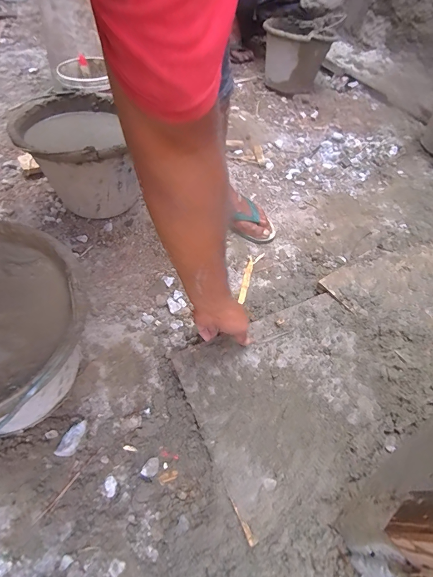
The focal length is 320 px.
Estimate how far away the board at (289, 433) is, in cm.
54.6
